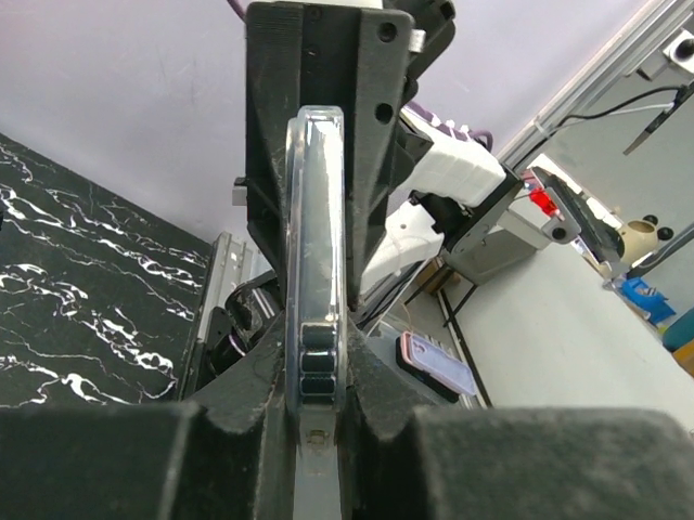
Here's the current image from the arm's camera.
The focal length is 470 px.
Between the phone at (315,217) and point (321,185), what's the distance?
0.008m
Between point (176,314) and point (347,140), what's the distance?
0.478m
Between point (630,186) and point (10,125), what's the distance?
3.019m
